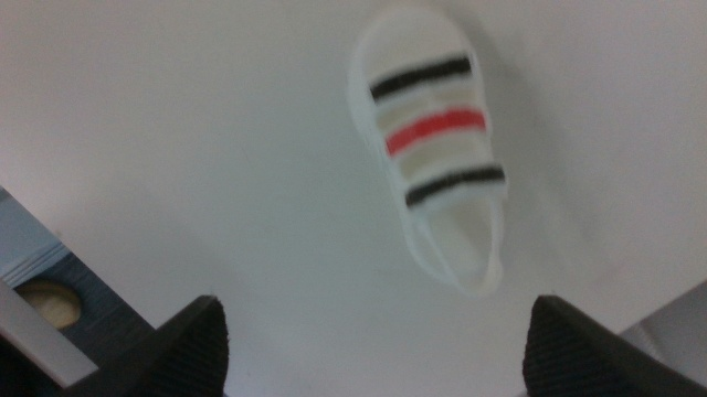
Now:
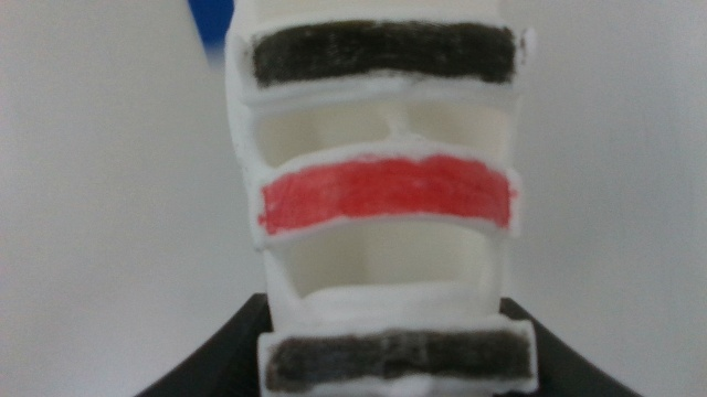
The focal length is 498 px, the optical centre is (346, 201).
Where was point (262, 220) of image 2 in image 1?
moved
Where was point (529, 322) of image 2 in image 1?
on the gripper
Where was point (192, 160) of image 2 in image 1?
out of view
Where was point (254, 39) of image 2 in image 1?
moved
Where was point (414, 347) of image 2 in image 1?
moved
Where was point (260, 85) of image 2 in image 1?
moved
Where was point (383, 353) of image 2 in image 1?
moved
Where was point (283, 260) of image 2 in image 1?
moved
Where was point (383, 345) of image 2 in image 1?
moved
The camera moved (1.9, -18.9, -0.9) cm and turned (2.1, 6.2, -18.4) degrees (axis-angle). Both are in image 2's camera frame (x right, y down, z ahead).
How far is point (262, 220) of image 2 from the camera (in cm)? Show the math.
In image 1: it moved, so can't triangulate
Depth ≈ 8.5 cm
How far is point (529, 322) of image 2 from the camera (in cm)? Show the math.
In image 1: it moves with the camera, so can't triangulate
Depth ≈ 10.0 cm
